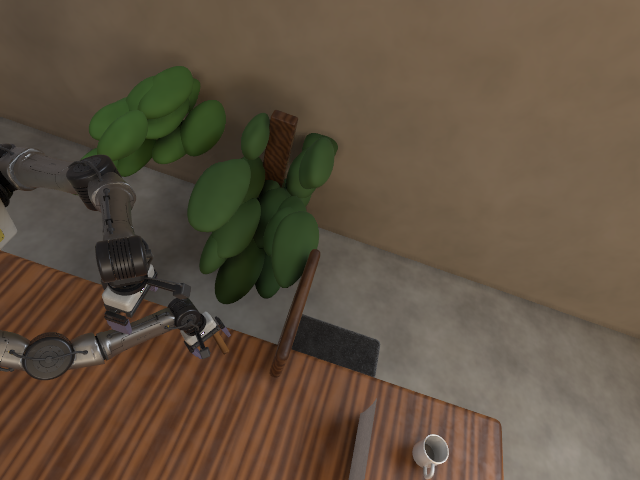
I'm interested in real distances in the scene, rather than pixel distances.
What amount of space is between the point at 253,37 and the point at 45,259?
5.234ft

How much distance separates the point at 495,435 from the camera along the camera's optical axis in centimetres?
140.0

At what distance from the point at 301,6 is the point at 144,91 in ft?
2.526

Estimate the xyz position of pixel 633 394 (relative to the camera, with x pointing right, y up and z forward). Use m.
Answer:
(1.942, -0.957, 2.593)

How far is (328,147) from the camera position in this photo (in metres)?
1.684

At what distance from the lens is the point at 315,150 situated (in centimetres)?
164.5

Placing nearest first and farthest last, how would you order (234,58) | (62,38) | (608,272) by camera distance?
(234,58) → (62,38) → (608,272)

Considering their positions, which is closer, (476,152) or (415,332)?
(476,152)

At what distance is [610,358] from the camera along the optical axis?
2.723m

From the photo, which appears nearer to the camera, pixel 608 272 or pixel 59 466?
pixel 59 466

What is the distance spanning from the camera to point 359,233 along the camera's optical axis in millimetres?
2779

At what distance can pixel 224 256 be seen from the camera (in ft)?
5.437

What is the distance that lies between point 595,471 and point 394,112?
2.175 meters

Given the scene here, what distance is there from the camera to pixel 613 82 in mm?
1732

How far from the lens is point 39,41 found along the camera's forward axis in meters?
2.265

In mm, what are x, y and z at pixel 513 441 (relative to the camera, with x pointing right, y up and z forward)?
(1032, -1074, 2232)

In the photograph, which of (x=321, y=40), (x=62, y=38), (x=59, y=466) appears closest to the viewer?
(x=59, y=466)

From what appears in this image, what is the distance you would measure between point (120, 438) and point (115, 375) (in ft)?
0.593

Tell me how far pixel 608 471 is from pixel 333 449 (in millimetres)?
1912

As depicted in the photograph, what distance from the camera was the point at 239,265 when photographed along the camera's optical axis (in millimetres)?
1711

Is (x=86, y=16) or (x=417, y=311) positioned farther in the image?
(x=417, y=311)

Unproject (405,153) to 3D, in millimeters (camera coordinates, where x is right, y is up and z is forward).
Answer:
(456, 461, 2231)

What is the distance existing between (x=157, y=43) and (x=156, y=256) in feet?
3.718
